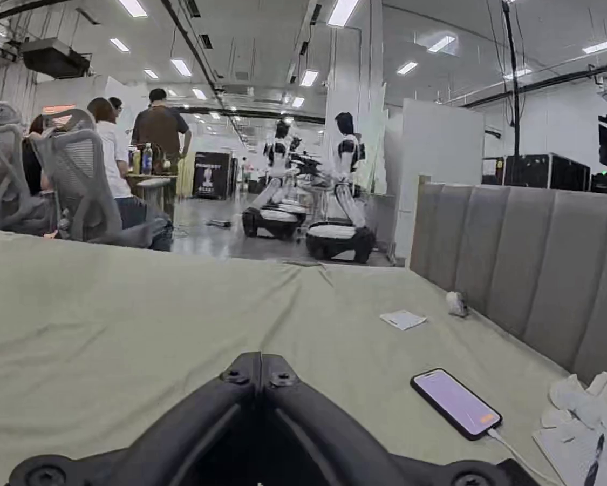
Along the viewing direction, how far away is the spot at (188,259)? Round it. 1.0 m.
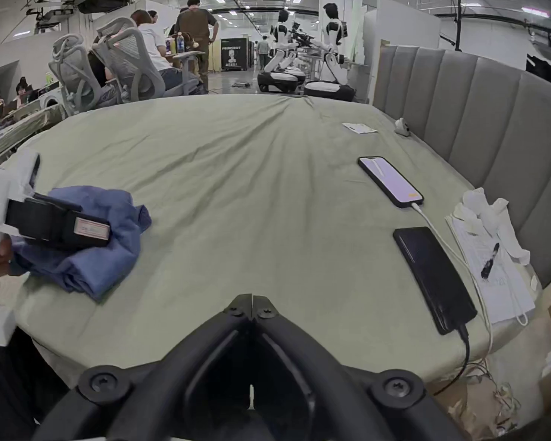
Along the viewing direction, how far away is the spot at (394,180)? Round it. 0.4 m.
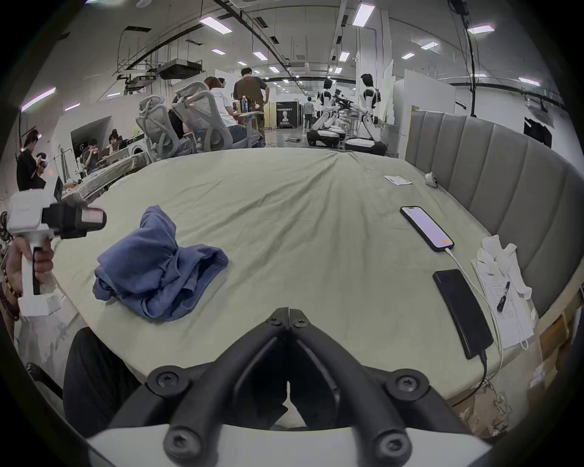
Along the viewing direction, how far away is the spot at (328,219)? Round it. 0.4 m.
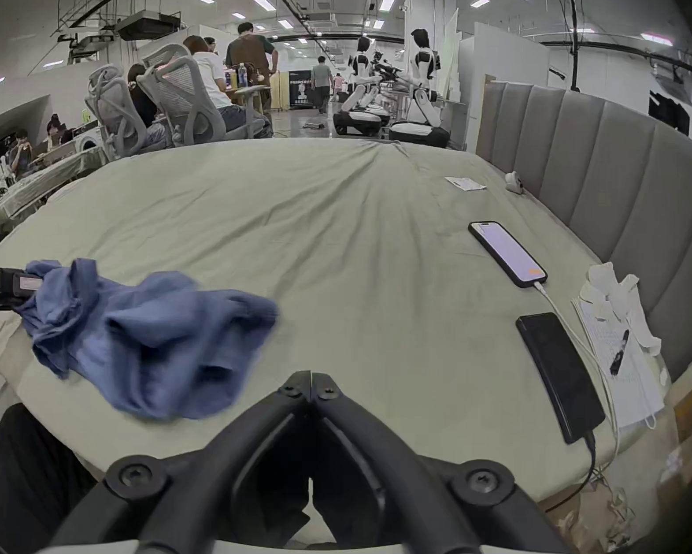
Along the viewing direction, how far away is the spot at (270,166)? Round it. 0.6 m.
